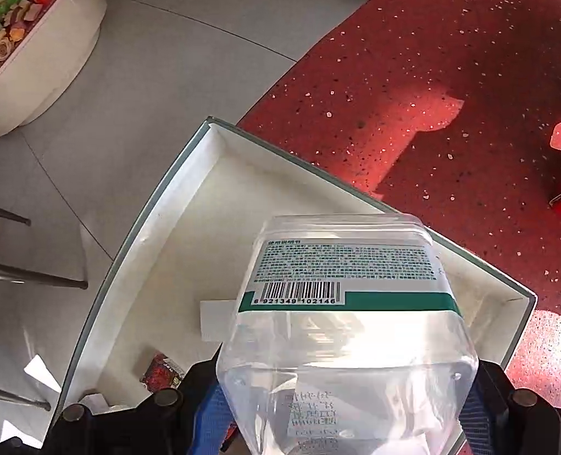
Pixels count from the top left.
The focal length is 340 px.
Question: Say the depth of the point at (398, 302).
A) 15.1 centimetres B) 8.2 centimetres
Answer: B

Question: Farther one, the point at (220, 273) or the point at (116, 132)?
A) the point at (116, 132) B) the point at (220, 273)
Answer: A

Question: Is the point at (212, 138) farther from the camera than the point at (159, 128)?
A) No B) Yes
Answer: A

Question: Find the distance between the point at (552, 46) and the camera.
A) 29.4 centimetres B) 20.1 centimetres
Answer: B

